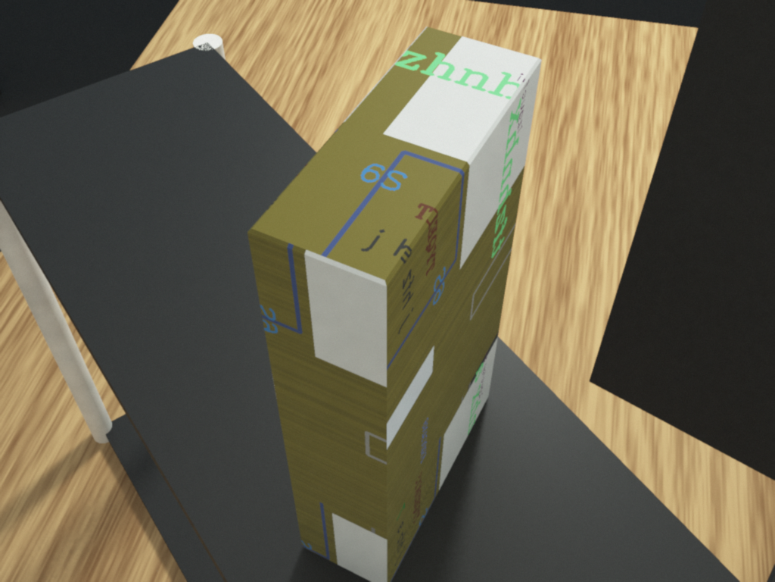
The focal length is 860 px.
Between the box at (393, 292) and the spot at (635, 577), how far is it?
7.3 inches
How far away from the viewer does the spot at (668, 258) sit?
20.3 inches
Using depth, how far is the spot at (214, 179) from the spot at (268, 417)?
6.0 inches
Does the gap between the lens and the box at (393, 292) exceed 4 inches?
yes
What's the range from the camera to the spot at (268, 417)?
14.2 inches
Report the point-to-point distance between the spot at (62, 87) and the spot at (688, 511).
75.2 inches
